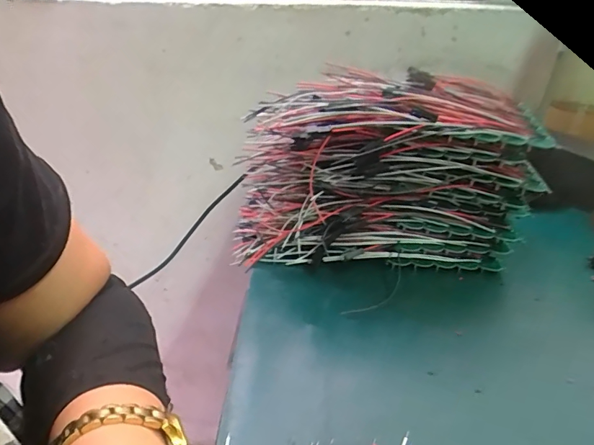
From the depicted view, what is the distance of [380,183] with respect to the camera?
0.341m

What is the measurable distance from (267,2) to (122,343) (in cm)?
44.5

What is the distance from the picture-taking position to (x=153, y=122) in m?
0.613

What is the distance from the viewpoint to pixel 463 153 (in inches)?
12.48

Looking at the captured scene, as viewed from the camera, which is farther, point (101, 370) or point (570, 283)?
point (570, 283)

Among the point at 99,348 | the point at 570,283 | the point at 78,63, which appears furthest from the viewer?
the point at 78,63

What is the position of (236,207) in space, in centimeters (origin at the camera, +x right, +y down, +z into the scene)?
(-8.8, -2.2, 63.8)

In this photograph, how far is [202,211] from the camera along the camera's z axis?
0.659m

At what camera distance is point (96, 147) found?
631mm

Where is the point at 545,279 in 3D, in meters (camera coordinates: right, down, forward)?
(0.200, 0.046, 0.356)

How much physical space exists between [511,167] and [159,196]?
1.631ft

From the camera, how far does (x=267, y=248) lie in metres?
0.383

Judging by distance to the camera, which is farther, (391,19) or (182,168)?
(182,168)

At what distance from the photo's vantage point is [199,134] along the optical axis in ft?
2.078

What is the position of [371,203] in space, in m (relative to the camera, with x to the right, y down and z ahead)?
(0.059, -0.015, 0.347)

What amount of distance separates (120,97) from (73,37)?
0.296 feet

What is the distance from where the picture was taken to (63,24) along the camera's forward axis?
56.4cm

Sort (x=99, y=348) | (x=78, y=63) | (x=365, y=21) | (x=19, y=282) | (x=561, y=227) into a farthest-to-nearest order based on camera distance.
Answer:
(x=78, y=63) > (x=365, y=21) > (x=561, y=227) > (x=99, y=348) > (x=19, y=282)

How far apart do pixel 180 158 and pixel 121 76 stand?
0.130 m

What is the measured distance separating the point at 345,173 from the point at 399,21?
287mm

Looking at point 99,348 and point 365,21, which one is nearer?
point 99,348

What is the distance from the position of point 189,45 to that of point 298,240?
0.348 meters

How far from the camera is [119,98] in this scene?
0.596m
